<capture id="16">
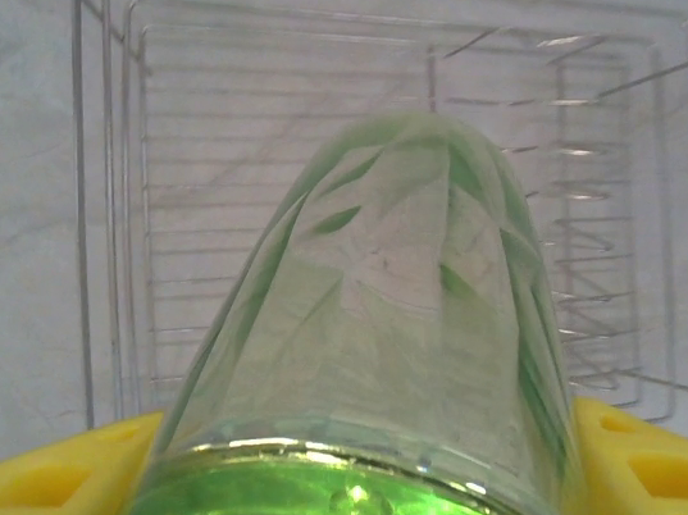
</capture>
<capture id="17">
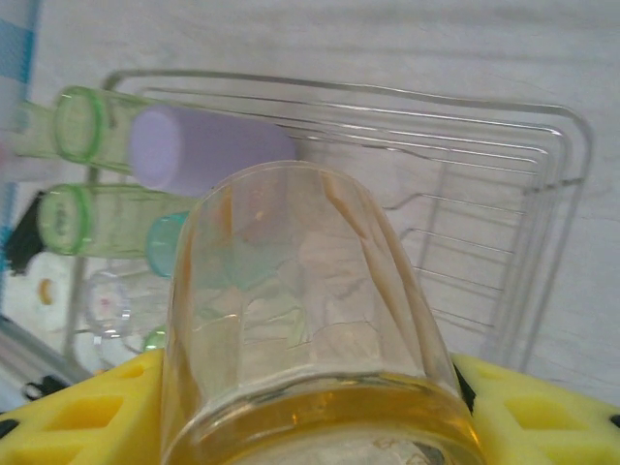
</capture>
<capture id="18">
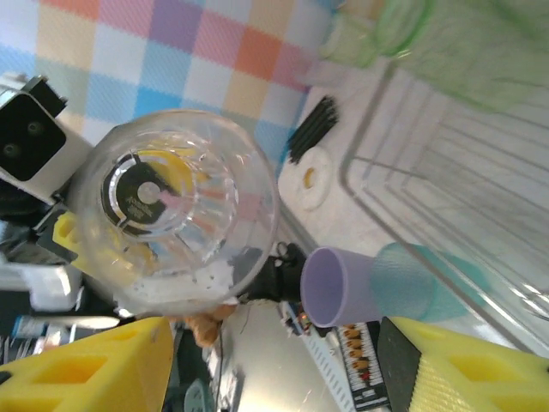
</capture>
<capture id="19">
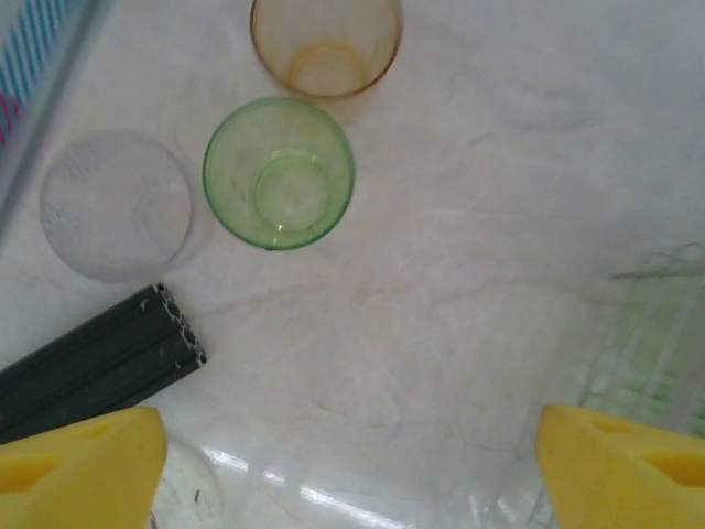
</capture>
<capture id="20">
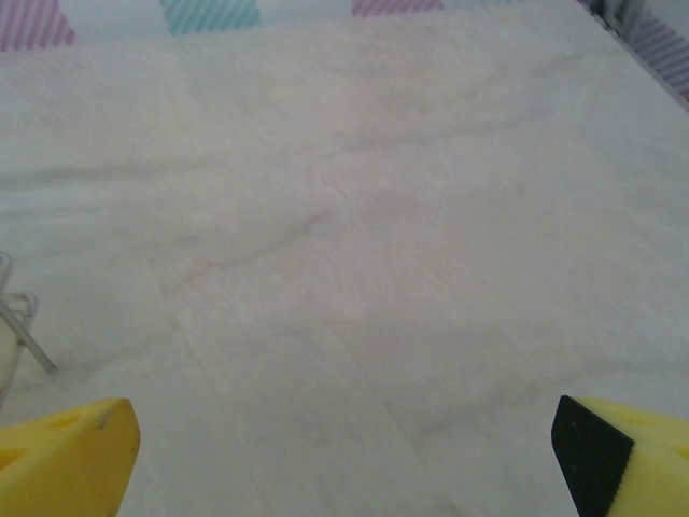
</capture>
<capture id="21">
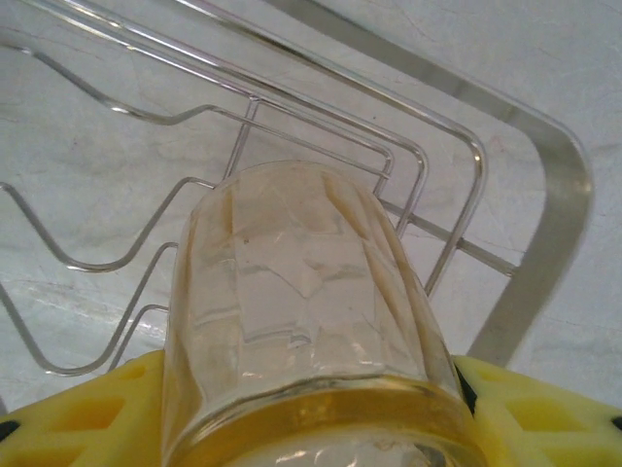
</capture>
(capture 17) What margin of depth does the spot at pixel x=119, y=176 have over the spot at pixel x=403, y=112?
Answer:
The spot at pixel x=119, y=176 is 7 inches farther back.
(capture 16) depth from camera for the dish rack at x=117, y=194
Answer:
Its depth is about 13 inches.
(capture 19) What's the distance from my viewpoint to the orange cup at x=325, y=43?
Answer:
Estimated at 11 inches.
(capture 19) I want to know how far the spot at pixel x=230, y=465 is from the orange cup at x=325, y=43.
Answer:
About 11 inches, straight-line.
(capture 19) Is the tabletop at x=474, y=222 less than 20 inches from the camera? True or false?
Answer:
true
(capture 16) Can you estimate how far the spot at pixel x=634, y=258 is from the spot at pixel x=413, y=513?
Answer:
I'd say 17 inches.
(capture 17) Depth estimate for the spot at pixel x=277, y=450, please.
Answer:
About 2 inches.
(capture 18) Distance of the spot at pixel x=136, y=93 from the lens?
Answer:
The spot at pixel x=136, y=93 sits about 26 inches away.
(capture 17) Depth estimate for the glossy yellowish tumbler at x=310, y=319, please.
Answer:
About 3 inches.
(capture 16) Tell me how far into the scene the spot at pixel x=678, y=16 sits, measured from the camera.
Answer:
The camera is 17 inches from the spot at pixel x=678, y=16.
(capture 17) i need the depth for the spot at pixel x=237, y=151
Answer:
The spot at pixel x=237, y=151 sits about 12 inches away.
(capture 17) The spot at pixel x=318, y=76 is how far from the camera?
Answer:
Roughly 15 inches.
